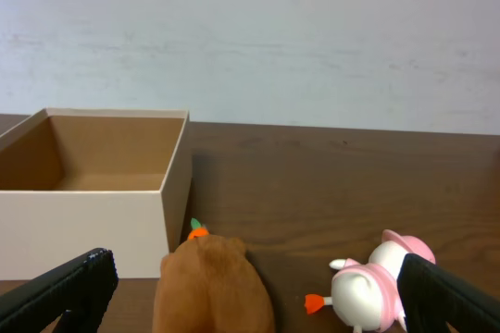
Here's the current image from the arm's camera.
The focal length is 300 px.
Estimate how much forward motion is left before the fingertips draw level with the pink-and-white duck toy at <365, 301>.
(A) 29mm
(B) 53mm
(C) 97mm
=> C
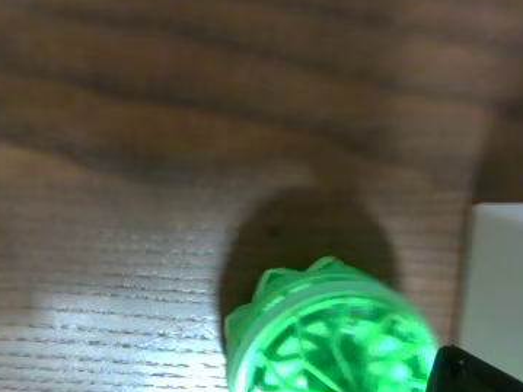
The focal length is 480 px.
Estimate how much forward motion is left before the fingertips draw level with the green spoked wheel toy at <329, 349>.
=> 11mm
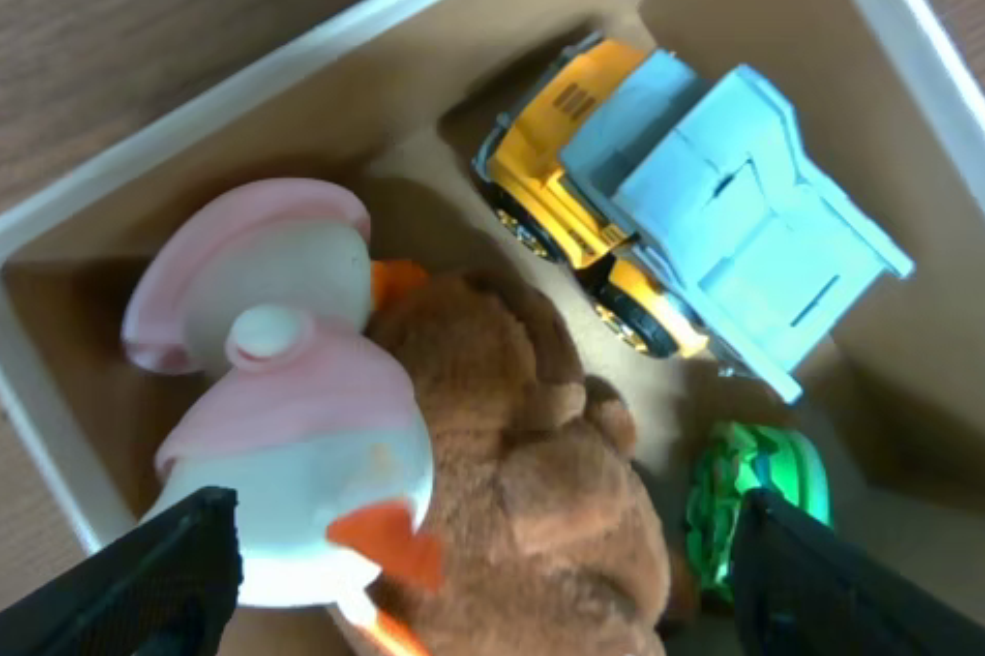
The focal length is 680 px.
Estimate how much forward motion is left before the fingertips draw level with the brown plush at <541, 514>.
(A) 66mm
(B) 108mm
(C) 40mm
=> C
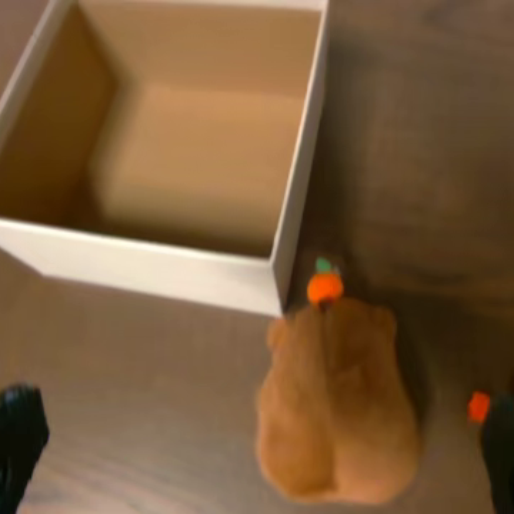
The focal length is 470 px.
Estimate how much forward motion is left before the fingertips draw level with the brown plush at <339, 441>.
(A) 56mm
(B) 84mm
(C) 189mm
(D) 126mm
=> B
